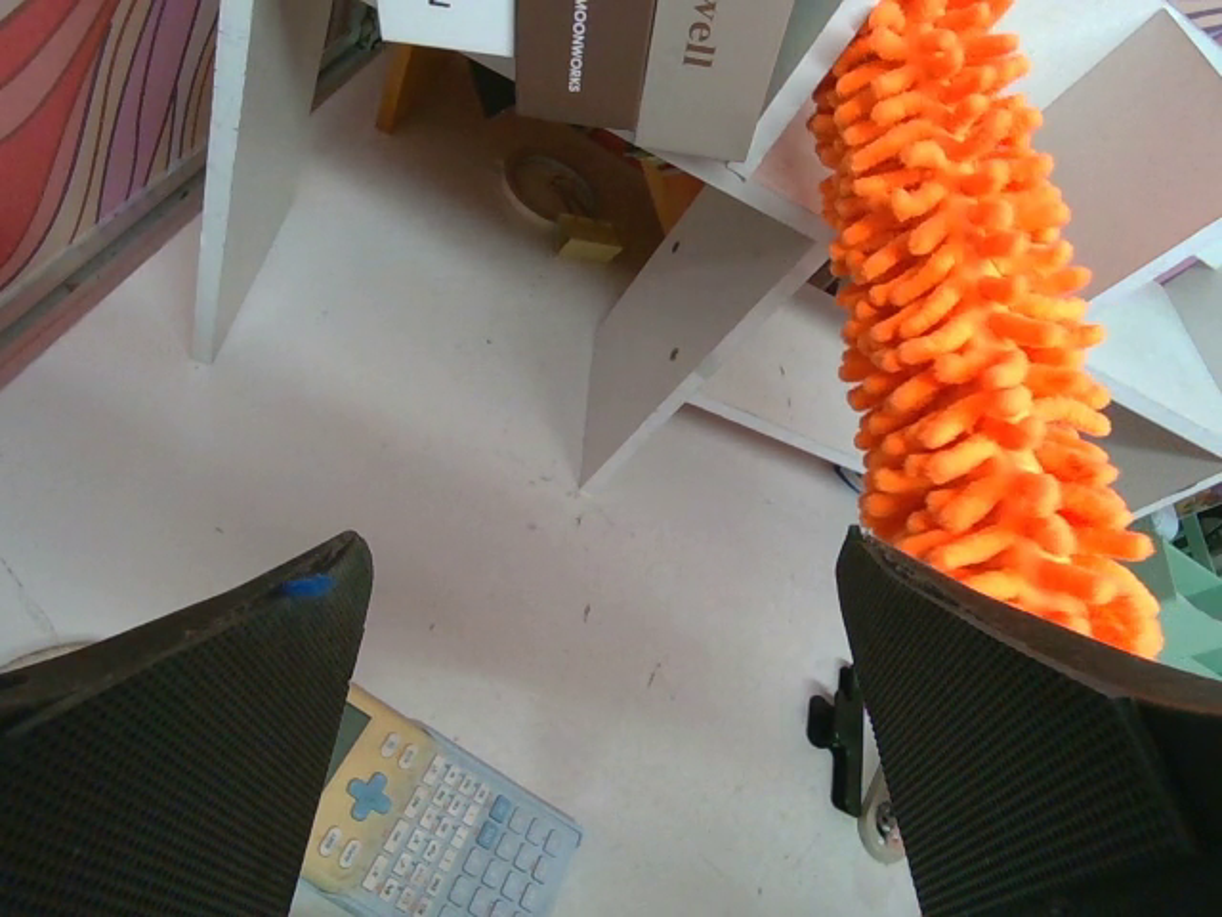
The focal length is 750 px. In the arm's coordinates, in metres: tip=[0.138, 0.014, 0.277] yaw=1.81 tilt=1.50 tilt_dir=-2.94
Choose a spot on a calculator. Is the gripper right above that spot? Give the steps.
Calculator: at (422, 831)
Going straight down, the gripper lands at: (334, 798)
Error right in the picture: about 0.040 m
Error up in the picture: about -0.014 m
Picture right, in the arm's axes = (cos(yaw), sin(yaw)) = (cos(1.81), sin(1.81)) = (-0.237, 0.972)
Picture up, in the arm's axes = (-sin(yaw), cos(yaw)) = (-0.972, -0.237)
Move = error right * picture right + error up * picture up = 0.040 * (-0.237, 0.972) + (-0.014) * (-0.972, -0.237) = (0.004, 0.042) m
Goal = tip + move = (0.138, 0.014) + (0.004, 0.042) = (0.142, 0.056) m
Distance to move = sqrt(0.004^2 + 0.042^2) = 0.042 m
Lined up (within 0.02 m)? 0.042 >= 0.02, so no
